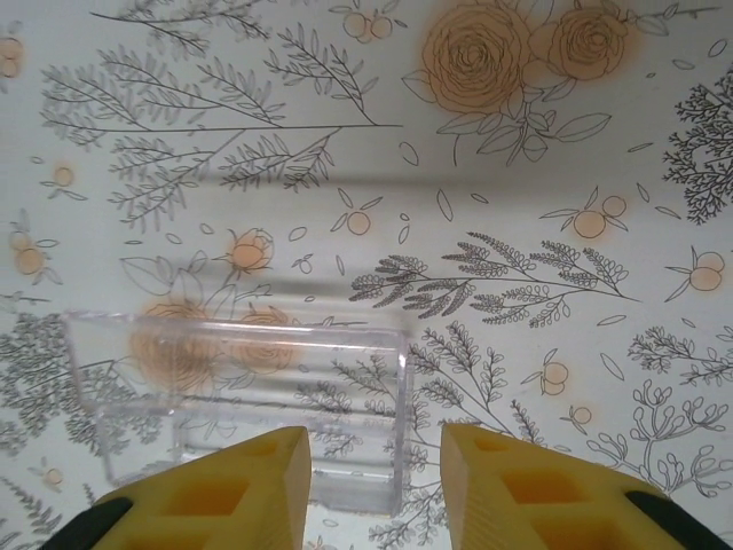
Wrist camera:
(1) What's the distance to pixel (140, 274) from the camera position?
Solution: I'd estimate 19.5 cm.
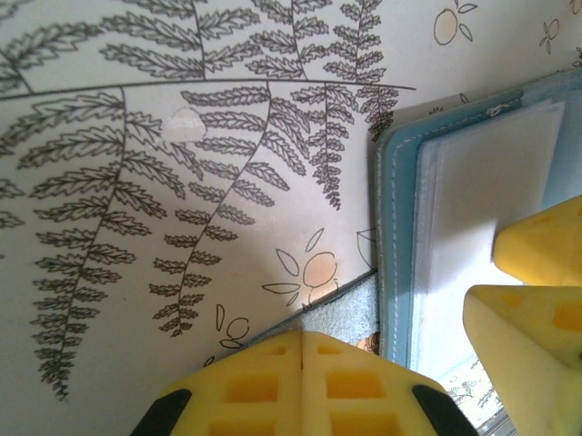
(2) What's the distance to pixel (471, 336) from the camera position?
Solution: I'd estimate 9.5 cm.
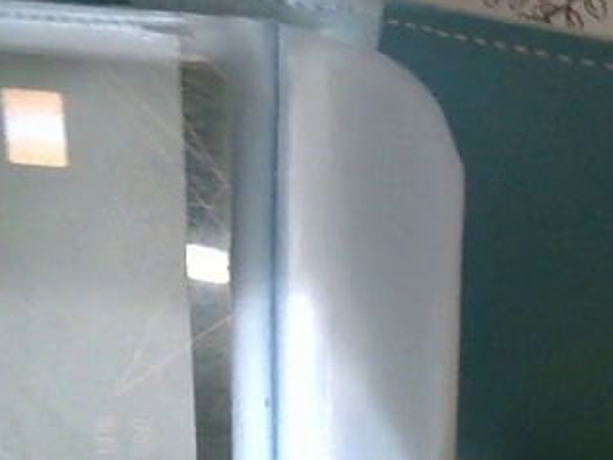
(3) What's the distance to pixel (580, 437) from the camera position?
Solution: I'd estimate 8.1 cm.
